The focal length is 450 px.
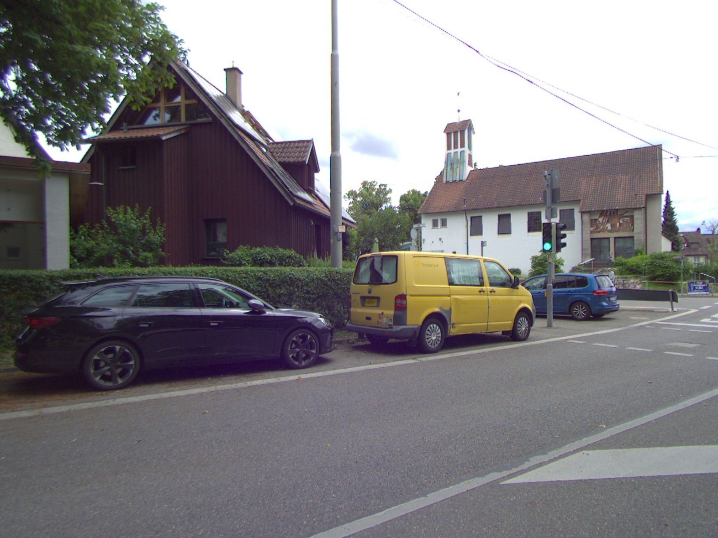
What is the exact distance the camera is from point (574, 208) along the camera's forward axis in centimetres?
4666

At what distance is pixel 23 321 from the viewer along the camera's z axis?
5.64 metres

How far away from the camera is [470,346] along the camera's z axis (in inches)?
366

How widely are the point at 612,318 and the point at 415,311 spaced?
9.36 m

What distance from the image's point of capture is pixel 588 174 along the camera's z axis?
1877 inches

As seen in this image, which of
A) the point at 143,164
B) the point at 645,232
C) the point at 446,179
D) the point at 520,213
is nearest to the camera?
the point at 143,164

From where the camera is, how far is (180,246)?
52.9 feet

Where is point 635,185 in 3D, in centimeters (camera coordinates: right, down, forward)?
(2692, -783, 4355)

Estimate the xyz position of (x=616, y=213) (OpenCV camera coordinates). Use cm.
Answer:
(2486, -514, 4320)

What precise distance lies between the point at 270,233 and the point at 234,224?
1378 mm

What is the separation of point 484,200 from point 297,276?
4490cm

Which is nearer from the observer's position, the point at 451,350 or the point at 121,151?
the point at 451,350

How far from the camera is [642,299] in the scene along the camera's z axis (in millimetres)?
22053

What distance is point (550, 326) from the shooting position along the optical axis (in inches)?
500

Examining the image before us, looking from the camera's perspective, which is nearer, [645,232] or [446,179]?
[645,232]

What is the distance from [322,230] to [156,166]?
710 centimetres

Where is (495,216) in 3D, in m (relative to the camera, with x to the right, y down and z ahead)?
(15.65, -5.73, 51.27)

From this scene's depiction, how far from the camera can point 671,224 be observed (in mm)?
78737

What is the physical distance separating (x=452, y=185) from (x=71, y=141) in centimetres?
5294

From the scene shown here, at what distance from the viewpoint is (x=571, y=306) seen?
619 inches

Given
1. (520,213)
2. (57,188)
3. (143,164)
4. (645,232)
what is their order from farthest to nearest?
1. (520,213)
2. (645,232)
3. (143,164)
4. (57,188)

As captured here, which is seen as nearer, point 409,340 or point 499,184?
point 409,340

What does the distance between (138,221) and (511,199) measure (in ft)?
143
